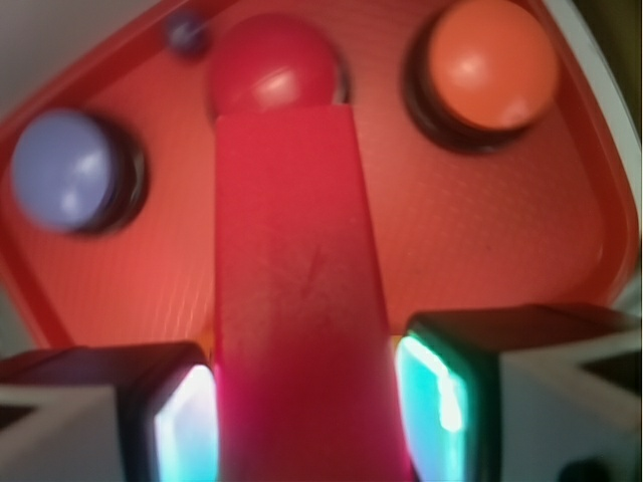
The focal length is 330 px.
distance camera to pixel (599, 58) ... 19.3 cm.
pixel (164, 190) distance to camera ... 22.1 cm.
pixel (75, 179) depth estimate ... 19.1 cm.
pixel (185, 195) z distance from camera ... 22.0 cm.
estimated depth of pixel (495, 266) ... 21.3 cm.
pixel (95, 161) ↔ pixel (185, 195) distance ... 5.6 cm.
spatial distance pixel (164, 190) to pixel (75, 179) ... 5.2 cm.
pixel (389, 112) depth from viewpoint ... 20.6 cm.
